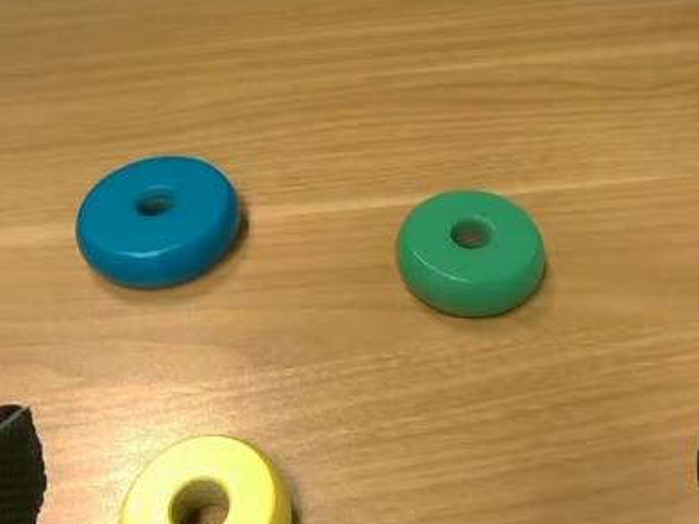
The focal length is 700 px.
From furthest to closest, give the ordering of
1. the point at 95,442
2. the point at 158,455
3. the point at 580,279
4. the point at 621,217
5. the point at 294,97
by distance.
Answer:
the point at 294,97 → the point at 621,217 → the point at 580,279 → the point at 95,442 → the point at 158,455

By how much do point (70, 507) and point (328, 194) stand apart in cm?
16.2

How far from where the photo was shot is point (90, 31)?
43.1cm

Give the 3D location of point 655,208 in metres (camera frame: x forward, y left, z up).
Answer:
(0.304, -0.135, 0.024)

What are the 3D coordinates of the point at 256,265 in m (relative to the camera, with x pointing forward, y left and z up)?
(0.290, 0.038, -0.001)

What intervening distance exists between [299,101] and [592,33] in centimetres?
18.7

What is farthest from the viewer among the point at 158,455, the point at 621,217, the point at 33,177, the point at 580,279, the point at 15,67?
the point at 15,67

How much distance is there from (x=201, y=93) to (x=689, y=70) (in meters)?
0.272

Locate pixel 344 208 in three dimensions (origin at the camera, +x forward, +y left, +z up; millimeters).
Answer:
(311, 2, 24)

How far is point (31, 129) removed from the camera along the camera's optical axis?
36.0cm

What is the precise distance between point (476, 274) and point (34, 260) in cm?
18.2

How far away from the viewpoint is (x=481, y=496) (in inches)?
8.65

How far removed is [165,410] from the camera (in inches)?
9.63

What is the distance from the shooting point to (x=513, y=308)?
26.9 centimetres

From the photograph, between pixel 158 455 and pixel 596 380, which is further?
pixel 596 380

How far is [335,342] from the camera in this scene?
0.262 meters

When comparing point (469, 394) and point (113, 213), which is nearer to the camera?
point (469, 394)

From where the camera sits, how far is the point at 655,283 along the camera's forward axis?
27.5 centimetres

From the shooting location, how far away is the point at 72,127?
360 mm

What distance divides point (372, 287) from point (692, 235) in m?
0.138

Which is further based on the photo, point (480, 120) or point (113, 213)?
point (480, 120)

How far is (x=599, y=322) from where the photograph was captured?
10.35 inches

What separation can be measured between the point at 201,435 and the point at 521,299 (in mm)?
123
